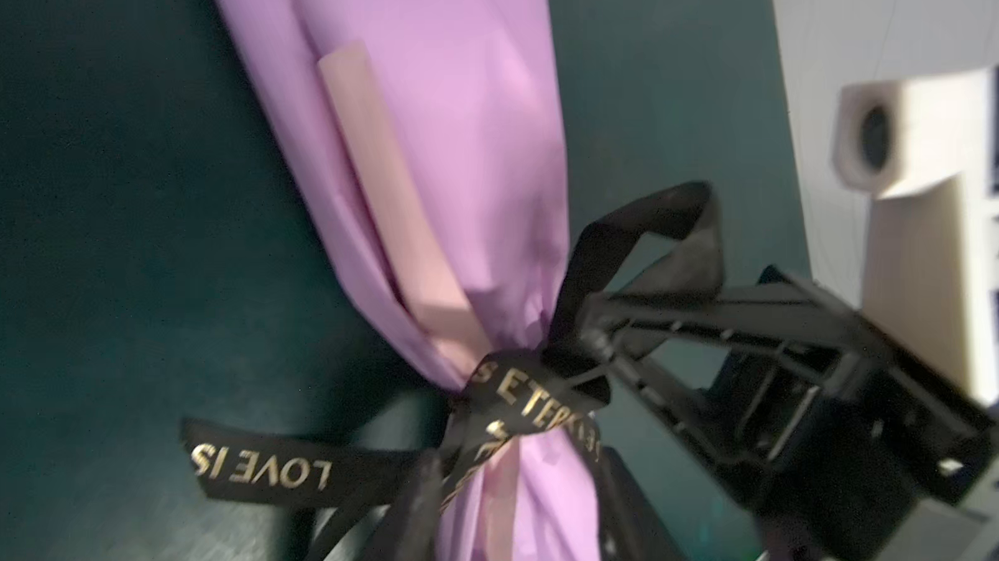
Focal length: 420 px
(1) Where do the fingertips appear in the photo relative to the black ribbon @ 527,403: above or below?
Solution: Below.
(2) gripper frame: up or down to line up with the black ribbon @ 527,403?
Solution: Down.
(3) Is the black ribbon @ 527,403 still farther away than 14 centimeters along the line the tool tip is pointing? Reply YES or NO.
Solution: NO.
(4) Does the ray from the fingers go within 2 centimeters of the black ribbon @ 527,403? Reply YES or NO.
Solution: NO.
